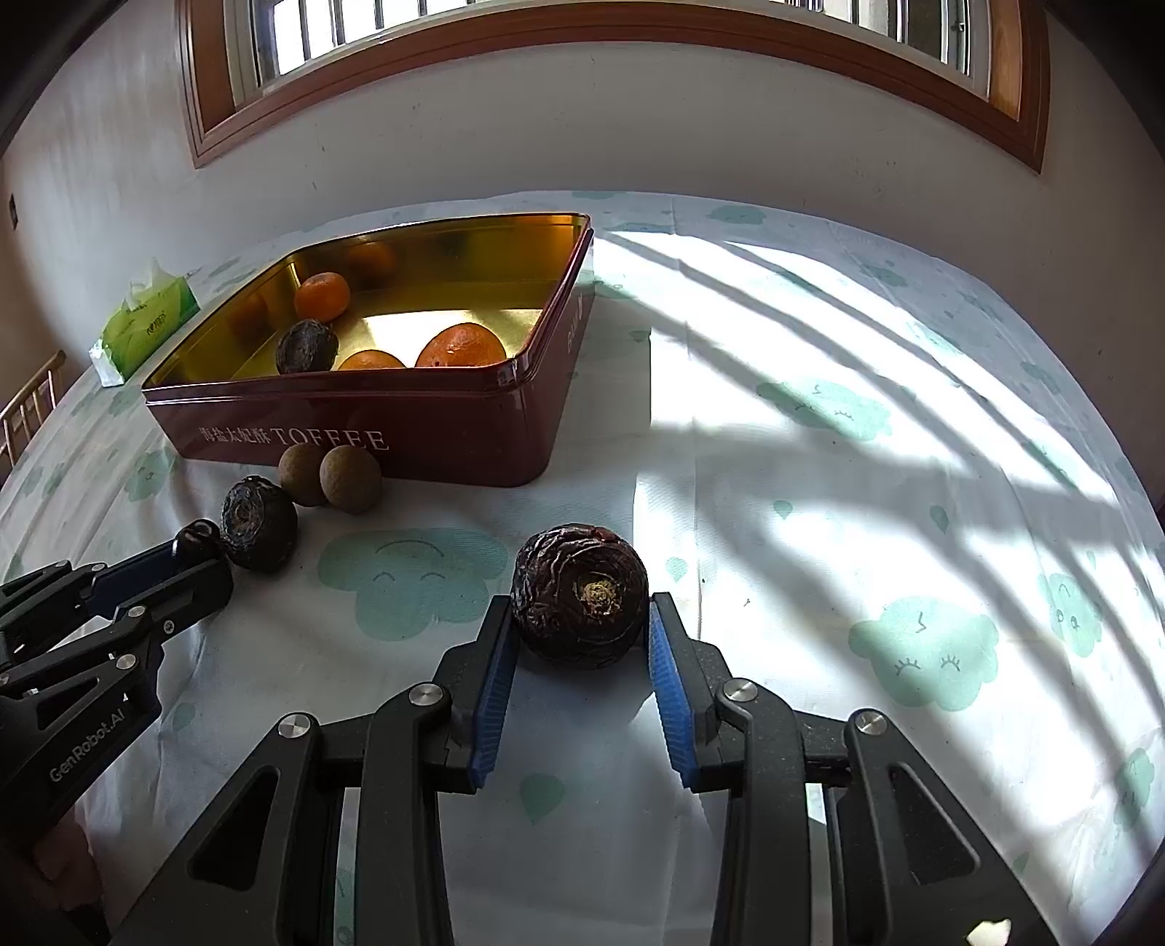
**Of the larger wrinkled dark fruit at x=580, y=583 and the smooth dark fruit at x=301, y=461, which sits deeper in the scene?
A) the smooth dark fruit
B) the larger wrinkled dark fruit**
A

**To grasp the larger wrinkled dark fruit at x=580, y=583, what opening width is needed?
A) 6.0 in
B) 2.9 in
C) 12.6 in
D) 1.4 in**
D

